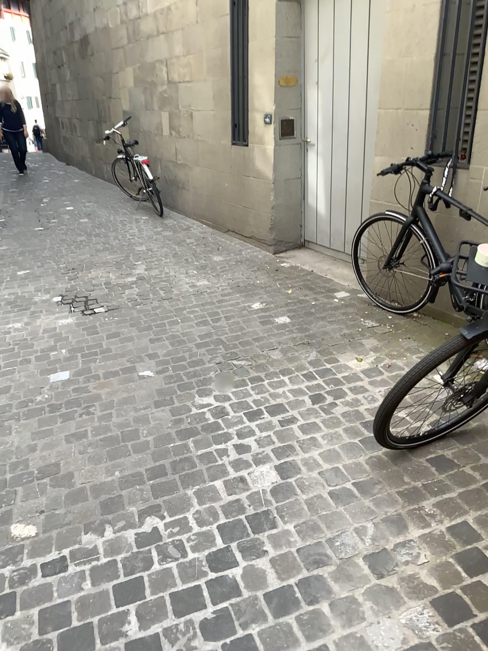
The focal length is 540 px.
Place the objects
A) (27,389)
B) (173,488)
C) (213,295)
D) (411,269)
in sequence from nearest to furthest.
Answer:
(173,488), (27,389), (411,269), (213,295)

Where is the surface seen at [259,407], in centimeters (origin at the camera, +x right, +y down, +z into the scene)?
(8, 44, 270)

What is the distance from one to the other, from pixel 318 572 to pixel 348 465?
0.55 metres

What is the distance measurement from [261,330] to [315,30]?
269 centimetres

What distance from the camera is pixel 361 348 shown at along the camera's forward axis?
3180 mm

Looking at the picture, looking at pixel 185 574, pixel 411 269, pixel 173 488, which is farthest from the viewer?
pixel 411 269

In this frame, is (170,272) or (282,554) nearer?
(282,554)

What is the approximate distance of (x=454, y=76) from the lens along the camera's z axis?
10.3 ft

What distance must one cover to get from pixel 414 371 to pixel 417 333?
57.5 inches

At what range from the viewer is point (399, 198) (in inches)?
145

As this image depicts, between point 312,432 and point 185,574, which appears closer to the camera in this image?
point 185,574

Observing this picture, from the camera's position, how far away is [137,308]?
4039mm

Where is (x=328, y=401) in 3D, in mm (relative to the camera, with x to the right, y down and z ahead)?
(422, 414, 2684)

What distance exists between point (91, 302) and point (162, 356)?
119 cm

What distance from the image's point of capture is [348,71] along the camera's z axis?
4184 mm

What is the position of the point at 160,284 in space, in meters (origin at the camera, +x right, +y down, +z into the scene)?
(-0.69, -0.28, 4.48)

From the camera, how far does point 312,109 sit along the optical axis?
4.73 m

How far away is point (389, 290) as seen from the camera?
3809 mm

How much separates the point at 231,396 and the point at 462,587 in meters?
1.42

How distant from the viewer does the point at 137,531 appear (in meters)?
1.99

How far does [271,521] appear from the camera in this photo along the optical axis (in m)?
2.00

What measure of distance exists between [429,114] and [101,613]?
3.13 metres

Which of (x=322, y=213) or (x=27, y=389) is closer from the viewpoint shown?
(x=27, y=389)
